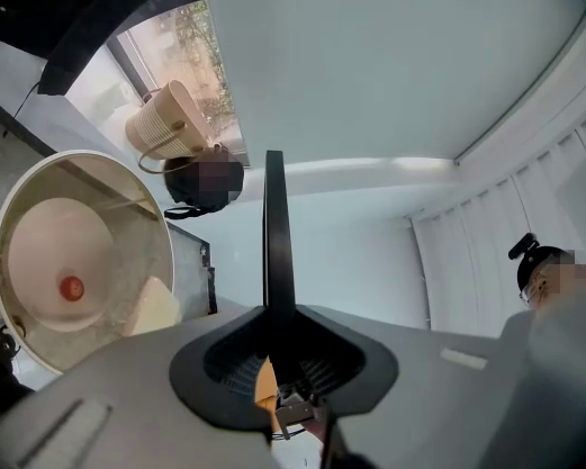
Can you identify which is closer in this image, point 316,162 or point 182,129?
point 182,129

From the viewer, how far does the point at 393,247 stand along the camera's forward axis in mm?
1966

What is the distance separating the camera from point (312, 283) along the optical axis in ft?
6.046

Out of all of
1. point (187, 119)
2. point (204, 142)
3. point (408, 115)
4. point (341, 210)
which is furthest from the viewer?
point (341, 210)

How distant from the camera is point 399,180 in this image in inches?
41.62

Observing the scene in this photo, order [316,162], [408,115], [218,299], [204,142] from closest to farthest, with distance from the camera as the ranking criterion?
[204,142] → [408,115] → [316,162] → [218,299]

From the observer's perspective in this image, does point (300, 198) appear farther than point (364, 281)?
No

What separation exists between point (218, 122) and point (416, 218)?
2416 mm

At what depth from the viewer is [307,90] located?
0.532 meters

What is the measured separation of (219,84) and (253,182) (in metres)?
0.602

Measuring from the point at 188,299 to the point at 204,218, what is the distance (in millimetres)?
803

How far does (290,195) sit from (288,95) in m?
0.542

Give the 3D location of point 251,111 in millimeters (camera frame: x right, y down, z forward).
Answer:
(-168, -507, 590)

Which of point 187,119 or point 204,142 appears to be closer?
point 187,119

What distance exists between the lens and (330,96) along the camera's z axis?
567 mm

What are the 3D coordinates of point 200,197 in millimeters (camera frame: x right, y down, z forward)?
(-393, -156, 654)

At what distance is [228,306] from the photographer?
1.762 m

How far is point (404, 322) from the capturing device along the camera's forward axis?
5.842 feet

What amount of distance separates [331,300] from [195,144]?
1.851m

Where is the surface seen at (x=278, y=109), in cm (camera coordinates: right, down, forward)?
(-5.6, -52.1, 60.4)

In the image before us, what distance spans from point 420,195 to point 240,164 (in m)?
1.471

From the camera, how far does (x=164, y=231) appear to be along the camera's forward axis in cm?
58.1

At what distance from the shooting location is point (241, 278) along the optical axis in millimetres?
1828
